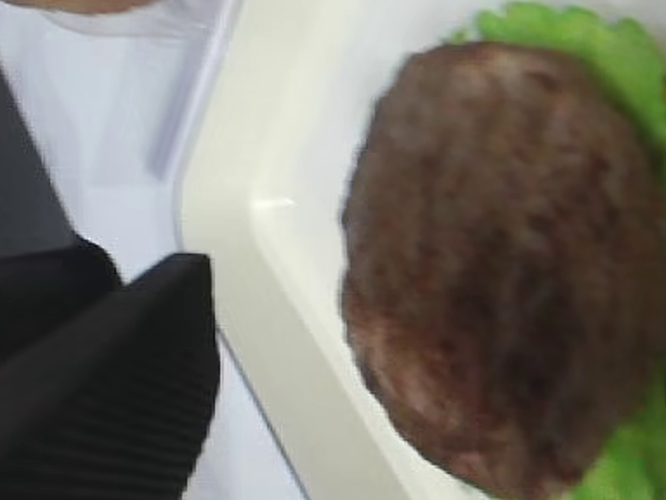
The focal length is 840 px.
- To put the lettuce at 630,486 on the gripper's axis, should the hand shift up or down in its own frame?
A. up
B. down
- B
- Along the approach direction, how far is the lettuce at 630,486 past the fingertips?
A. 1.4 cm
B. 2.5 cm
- B
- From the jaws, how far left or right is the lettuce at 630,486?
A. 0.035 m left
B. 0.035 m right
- B
